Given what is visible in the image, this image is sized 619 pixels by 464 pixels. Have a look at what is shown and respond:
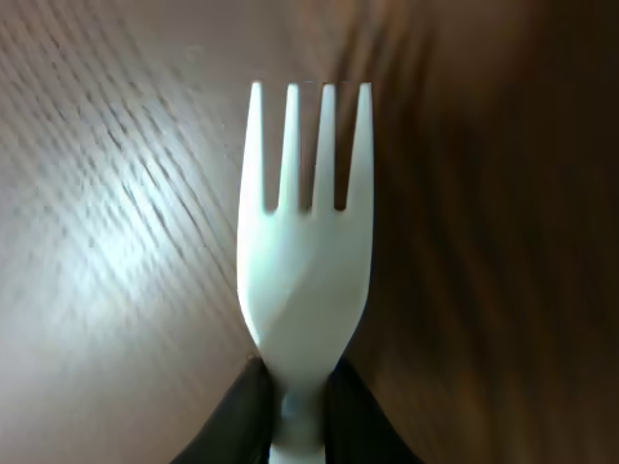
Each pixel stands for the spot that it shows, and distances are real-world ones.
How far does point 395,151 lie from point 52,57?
8.2 cm

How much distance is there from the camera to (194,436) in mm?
138

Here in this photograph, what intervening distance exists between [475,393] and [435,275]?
43mm

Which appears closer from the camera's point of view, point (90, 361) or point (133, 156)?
point (133, 156)

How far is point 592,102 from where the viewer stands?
0.094 meters

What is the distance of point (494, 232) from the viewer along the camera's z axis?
0.350 ft

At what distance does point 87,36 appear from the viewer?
0.300ft

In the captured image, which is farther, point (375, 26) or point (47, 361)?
point (47, 361)

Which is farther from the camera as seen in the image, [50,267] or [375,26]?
[50,267]

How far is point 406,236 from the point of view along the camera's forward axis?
108 mm

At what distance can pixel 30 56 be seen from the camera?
0.093m

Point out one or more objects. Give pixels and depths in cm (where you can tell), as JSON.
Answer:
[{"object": "table", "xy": [67, 258], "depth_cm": 11.3}, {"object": "white fork", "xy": [303, 245]}]

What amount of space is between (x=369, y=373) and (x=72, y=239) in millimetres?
92

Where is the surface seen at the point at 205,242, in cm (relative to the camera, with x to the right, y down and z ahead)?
(-2.8, 0.3, 11.0)

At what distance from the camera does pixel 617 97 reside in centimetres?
9.4

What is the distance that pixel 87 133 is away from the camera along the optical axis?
3.92 inches

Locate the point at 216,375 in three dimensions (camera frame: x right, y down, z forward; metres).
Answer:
(-0.029, 0.044, 0.128)
